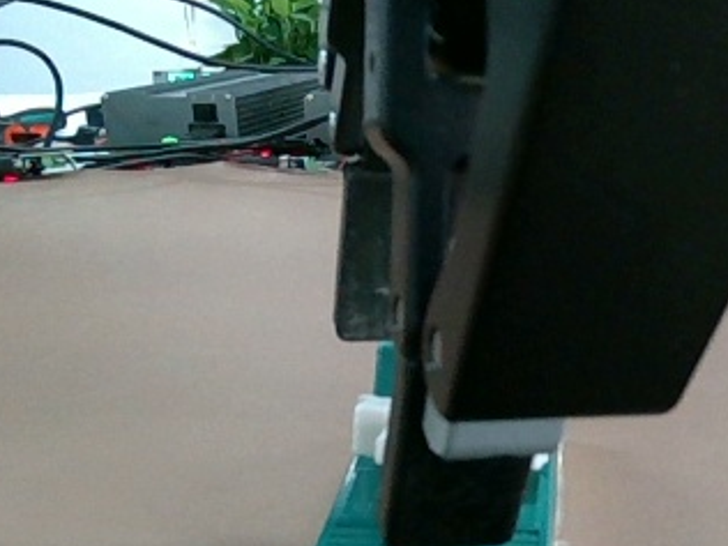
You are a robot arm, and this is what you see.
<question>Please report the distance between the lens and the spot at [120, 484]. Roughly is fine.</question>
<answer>The spot at [120, 484] sits about 10 inches away.</answer>
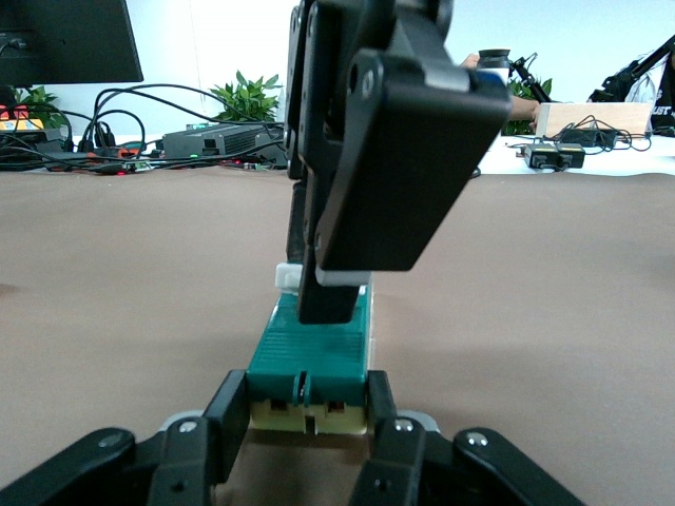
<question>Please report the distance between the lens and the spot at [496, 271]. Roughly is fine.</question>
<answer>The spot at [496, 271] sits about 12 inches away.</answer>
